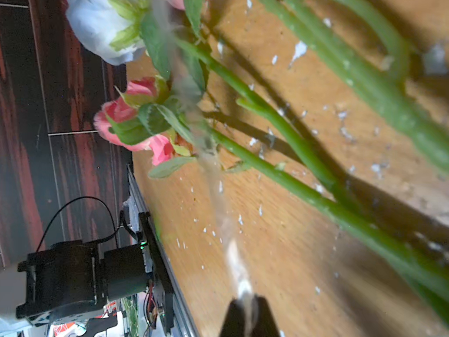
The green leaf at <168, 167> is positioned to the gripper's left.
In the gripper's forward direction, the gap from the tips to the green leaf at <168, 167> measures 0.112 m.
